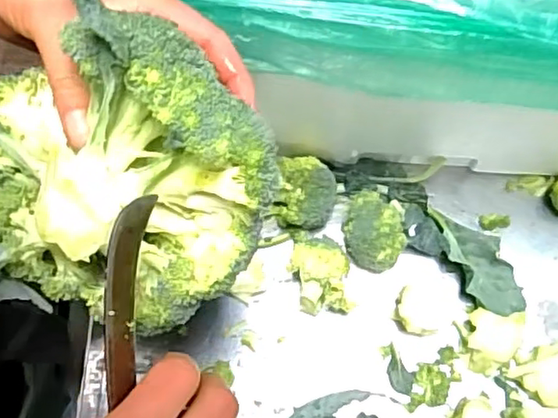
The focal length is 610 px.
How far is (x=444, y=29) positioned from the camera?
1.055 ft

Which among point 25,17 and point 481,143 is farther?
point 481,143

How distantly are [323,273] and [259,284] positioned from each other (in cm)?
6.4

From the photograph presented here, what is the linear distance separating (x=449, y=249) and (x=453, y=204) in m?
0.061

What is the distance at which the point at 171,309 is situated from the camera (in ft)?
0.938

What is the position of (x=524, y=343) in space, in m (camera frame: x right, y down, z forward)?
(0.203, 0.111, 0.492)

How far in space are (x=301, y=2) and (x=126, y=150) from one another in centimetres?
12.5

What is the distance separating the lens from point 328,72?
0.366 m

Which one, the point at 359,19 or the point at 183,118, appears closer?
the point at 183,118

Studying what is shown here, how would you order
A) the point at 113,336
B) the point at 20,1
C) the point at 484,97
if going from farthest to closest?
1. the point at 484,97
2. the point at 20,1
3. the point at 113,336

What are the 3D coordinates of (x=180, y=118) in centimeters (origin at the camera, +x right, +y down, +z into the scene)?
(-4.0, -3.7, 25.1)

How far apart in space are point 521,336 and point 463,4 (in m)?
0.293

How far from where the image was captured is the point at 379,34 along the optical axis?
1.083 feet

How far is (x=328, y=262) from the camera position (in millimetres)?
485

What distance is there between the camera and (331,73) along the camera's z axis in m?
0.367

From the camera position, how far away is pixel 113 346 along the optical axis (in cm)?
23.6

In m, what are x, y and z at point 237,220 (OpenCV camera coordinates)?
(-0.020, 0.006, 0.296)

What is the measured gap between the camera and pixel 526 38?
12.47 inches

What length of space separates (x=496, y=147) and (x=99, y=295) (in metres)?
0.344

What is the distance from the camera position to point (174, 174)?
0.277 metres

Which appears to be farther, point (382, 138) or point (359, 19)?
point (382, 138)

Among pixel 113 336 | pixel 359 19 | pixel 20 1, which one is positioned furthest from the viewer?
pixel 359 19

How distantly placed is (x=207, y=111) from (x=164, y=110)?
1.8cm
